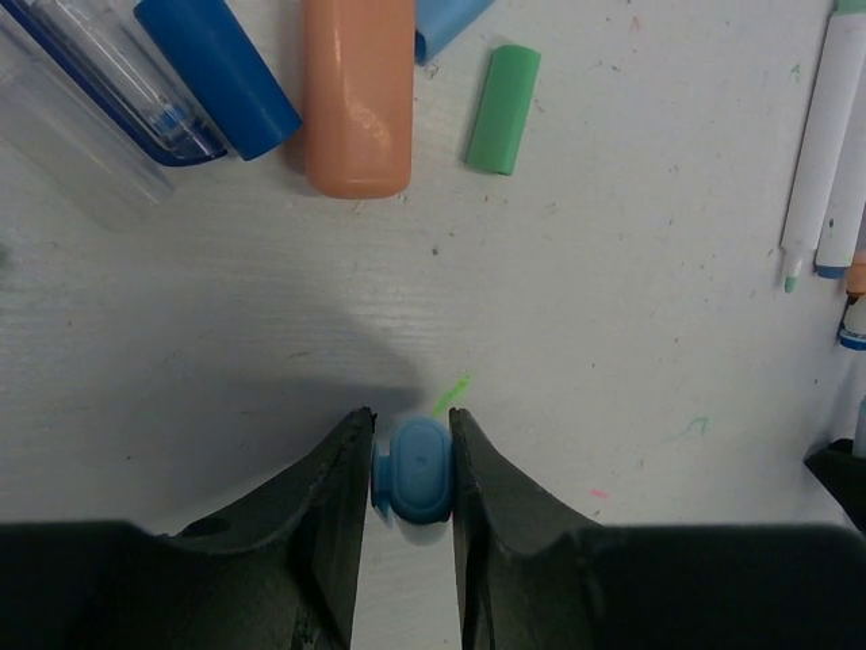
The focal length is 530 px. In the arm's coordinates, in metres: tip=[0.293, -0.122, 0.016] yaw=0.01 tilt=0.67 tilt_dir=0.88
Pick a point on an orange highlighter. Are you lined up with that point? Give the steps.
Orange highlighter: at (359, 41)
Going straight down, the gripper lands at: (400, 403)
Error right in the image ≈ -0.015 m
Error up in the image ≈ 0.091 m
Image right, in the arm's axes = (cos(yaw), sin(yaw)) = (cos(0.01), sin(0.01)) = (1.000, 0.010)
Image up, in the arm's axes = (-sin(yaw), cos(yaw)) = (-0.010, 1.000)
Move = error right × image right + error up × image up = -0.015 × (1.000, 0.010) + 0.091 × (-0.010, 1.000) = (-0.016, 0.091) m
Target = tip + move = (0.293, -0.122) + (-0.016, 0.091) = (0.277, -0.031) m
Length of the move = √((-0.016)² + 0.091²) = 0.092 m
Lined up (within 0.02 m)? 0.092 ≥ 0.02, so no
